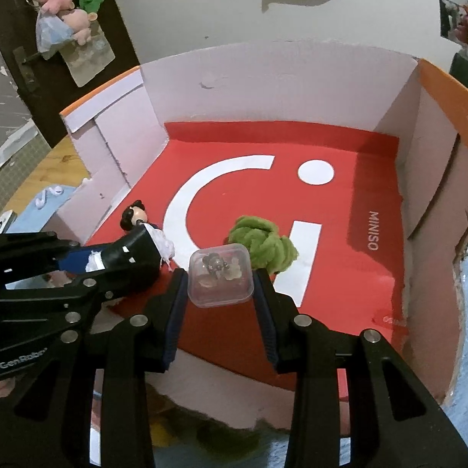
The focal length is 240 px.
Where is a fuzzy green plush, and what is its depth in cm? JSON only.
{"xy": [272, 251], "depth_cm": 12.8}
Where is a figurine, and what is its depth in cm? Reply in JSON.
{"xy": [134, 215], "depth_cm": 17.5}
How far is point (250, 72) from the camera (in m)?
0.183
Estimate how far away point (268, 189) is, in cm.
19.5
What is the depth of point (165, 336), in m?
0.072
